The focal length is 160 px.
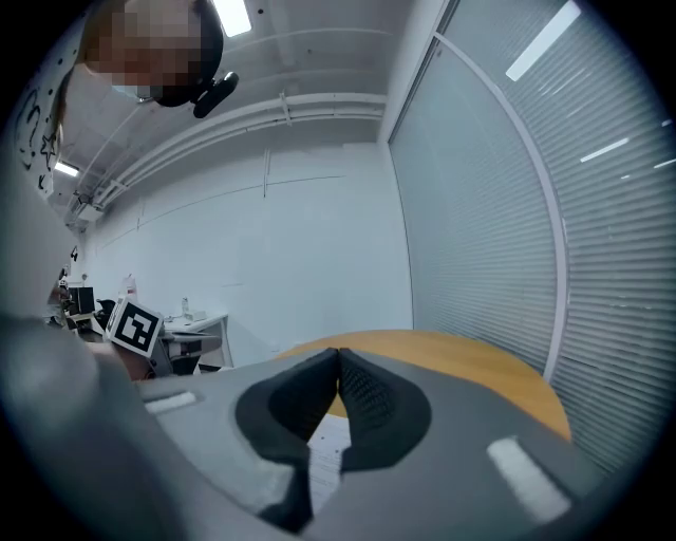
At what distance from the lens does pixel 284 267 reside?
1.627 m

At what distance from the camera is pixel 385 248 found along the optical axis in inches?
65.06

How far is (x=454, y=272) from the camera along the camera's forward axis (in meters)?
0.813

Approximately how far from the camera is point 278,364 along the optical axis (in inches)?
3.43

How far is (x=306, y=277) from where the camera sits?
1631 mm

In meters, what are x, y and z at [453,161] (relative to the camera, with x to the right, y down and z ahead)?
(0.637, -0.612, 0.673)

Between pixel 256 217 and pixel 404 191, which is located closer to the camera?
pixel 404 191

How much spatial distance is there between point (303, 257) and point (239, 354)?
1390 millimetres

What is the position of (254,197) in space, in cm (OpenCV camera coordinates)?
(-99.5, -85.9, 163.8)

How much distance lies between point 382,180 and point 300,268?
1383 millimetres

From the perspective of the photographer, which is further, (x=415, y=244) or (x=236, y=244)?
(x=236, y=244)

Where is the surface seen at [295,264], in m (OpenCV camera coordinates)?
(-0.461, -0.063, 1.632)

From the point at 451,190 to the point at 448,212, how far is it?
131mm

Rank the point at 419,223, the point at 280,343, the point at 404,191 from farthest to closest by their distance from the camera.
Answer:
the point at 280,343 → the point at 404,191 → the point at 419,223

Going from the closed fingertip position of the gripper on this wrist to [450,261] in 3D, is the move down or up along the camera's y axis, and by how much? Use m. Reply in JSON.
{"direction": "up", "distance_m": 0.108}

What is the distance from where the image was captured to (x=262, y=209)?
64.42 inches

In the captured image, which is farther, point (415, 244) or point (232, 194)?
point (232, 194)

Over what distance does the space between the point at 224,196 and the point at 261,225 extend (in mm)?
704

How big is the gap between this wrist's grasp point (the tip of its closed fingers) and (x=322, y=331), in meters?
1.632

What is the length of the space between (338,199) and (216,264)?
63.15 inches

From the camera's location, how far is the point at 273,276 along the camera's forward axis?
1.621 metres

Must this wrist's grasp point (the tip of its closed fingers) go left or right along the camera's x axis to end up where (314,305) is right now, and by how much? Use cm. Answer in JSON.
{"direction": "left", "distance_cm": 25.4}

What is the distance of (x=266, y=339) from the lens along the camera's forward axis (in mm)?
1601

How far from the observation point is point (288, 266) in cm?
162.9

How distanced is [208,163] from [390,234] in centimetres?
266.1

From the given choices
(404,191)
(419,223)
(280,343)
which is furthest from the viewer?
(280,343)

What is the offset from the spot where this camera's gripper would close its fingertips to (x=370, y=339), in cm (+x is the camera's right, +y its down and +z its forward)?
(17.3, 31.8, 70.5)
